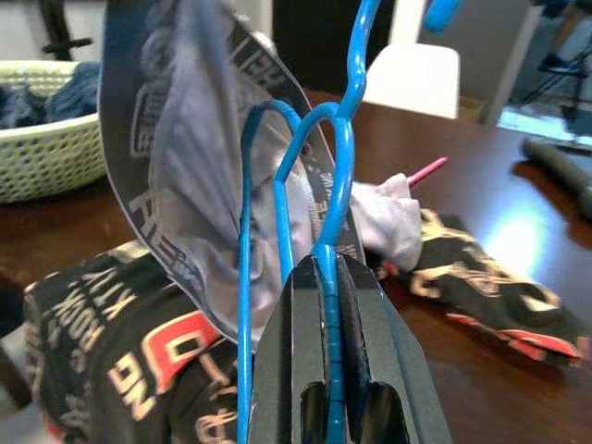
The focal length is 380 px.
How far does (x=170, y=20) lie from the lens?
0.464 feet

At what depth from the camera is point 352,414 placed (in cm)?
7.4

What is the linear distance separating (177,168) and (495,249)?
0.331 meters

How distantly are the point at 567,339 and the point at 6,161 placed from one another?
1.603 ft

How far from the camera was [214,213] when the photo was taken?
0.183 m

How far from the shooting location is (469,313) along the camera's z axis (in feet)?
0.911

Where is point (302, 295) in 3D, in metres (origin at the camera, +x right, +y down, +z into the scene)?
(0.001, 0.019, 0.082)

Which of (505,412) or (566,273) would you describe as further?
(566,273)

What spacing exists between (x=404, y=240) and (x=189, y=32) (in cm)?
22.9

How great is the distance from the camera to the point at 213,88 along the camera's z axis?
163 millimetres

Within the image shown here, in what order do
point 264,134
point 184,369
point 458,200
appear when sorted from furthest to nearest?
point 458,200
point 184,369
point 264,134

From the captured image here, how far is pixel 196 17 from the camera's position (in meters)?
0.146

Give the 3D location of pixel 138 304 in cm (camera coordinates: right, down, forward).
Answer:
(-11.3, 6.6, 26.2)

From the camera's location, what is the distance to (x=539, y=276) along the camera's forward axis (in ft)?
1.123

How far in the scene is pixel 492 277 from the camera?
0.282 m

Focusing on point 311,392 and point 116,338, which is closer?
point 311,392

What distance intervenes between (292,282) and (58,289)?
28.6cm

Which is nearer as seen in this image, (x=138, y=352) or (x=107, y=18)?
(x=107, y=18)

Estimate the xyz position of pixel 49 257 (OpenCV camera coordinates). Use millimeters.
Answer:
(-228, 43, 340)

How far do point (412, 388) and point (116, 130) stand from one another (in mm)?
140

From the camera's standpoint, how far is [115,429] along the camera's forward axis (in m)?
0.253

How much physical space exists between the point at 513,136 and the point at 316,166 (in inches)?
24.24

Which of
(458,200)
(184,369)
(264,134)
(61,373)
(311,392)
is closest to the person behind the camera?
(311,392)
